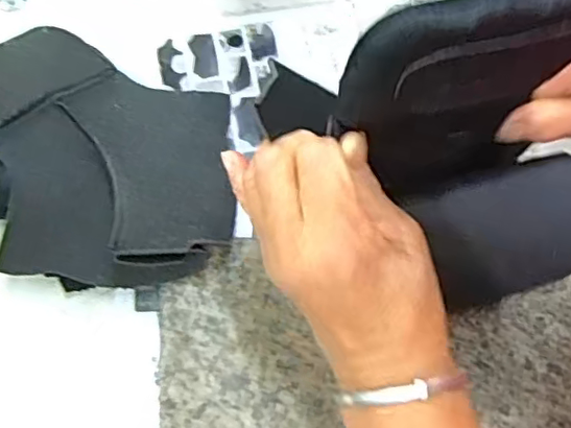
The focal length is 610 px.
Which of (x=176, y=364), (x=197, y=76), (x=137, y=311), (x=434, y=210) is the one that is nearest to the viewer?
(x=434, y=210)

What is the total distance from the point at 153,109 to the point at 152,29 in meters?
0.083

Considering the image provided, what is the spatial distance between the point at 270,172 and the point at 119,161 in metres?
0.174

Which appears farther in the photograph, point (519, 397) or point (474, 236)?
point (519, 397)

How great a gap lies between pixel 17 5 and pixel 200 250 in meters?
0.259

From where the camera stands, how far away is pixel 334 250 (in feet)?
0.767

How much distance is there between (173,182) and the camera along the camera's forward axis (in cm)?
38.6

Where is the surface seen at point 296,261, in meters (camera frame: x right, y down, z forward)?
(0.004, 0.018, 0.237)

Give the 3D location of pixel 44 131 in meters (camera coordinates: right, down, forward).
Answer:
(-0.155, -0.053, 0.392)

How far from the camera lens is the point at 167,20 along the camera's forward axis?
46.8 centimetres

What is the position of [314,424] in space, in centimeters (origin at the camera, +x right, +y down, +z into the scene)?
(1.7, 12.3, 35.9)

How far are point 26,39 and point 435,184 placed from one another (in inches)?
12.43

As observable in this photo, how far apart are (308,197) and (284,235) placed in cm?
1.8

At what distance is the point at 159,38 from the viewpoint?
0.464 meters

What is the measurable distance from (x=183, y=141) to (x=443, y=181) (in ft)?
0.626

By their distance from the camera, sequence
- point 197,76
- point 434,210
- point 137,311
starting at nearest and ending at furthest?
point 434,210 → point 137,311 → point 197,76

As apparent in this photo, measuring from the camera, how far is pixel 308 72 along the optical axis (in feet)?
1.514

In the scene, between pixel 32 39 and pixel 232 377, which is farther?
pixel 32 39

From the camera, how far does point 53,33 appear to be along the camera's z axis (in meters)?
0.443

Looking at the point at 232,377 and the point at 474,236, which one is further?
the point at 232,377

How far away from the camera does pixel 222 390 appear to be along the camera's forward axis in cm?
35.9

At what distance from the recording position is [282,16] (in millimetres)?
478

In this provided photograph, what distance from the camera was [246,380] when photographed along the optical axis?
0.363 meters
